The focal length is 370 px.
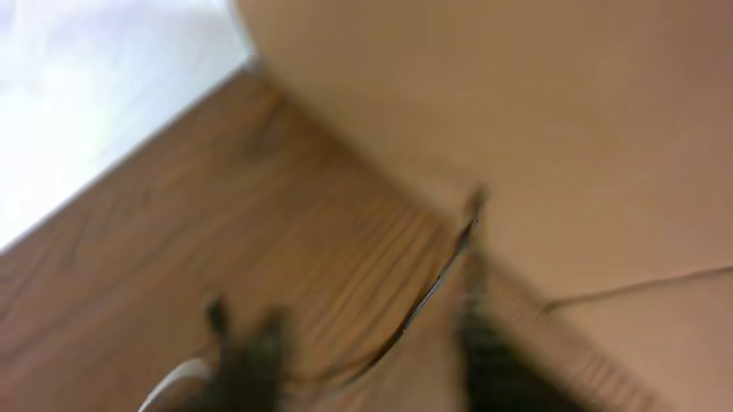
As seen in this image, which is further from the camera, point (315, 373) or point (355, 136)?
point (355, 136)

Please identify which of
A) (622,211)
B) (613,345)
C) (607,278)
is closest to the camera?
(622,211)

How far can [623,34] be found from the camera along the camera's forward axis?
0.133m

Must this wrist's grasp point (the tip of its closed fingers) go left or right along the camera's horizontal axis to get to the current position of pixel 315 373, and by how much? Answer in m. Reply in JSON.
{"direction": "left", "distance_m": 0.040}

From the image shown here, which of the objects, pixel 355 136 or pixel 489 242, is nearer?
pixel 489 242

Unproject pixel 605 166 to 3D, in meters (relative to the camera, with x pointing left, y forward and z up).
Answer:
(-0.119, 0.182, 0.019)

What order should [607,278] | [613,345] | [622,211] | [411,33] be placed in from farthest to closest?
[613,345] > [607,278] > [411,33] > [622,211]

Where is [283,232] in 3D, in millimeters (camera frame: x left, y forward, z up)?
(76, 359, -28)

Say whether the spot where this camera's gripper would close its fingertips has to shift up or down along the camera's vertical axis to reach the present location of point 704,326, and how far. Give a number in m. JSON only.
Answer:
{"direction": "down", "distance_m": 0.035}

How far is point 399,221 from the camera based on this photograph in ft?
1.191

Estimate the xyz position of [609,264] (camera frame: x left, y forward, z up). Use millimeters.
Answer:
(-155, 231, -38)

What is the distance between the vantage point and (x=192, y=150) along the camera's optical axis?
1.285 ft

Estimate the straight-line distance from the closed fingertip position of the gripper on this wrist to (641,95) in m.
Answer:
0.143

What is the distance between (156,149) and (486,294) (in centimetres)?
36.4

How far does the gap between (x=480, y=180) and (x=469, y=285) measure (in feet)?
0.379

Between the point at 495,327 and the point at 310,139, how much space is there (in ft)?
0.845

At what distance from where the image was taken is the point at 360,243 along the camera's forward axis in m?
0.355

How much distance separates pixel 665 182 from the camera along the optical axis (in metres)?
0.164

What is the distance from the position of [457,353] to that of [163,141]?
0.362 m

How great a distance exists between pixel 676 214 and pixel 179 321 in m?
0.361

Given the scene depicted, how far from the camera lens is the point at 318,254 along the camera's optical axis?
0.351 meters

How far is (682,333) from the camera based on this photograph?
0.227 meters

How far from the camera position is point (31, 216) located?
354 mm

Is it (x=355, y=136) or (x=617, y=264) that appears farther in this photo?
(x=355, y=136)

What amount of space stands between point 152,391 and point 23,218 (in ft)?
0.686

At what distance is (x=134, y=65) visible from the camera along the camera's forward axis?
13.23 inches

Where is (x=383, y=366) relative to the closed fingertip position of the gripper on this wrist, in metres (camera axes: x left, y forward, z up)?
(-0.017, 0.220, -0.104)
